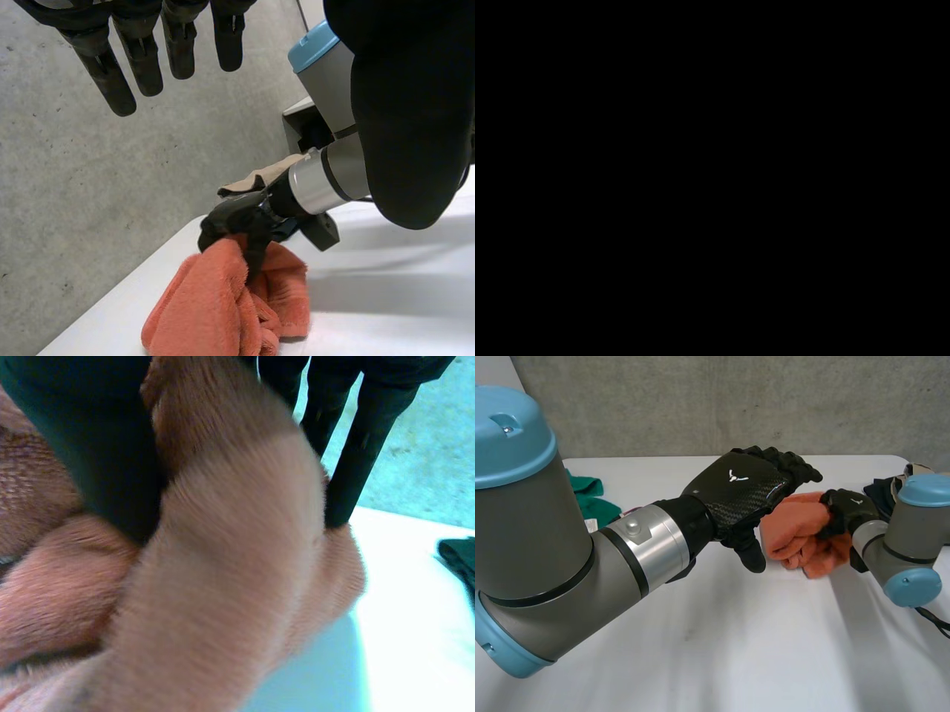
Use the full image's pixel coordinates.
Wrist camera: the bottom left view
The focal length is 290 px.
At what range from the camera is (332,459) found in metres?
0.54

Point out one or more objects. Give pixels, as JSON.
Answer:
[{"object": "towel", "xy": [222, 579]}]
